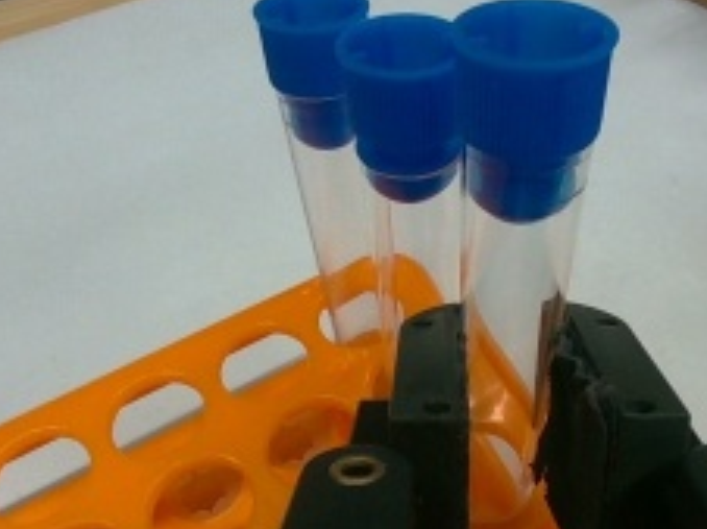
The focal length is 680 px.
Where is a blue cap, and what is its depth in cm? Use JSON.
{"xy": [395, 51], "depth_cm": 7.5}
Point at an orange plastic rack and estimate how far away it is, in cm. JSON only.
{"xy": [173, 489], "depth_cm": 12.2}
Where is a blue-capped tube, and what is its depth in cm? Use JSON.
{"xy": [308, 14], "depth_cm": 9.7}
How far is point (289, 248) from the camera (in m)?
0.226
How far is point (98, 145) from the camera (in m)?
0.265
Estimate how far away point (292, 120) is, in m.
0.105
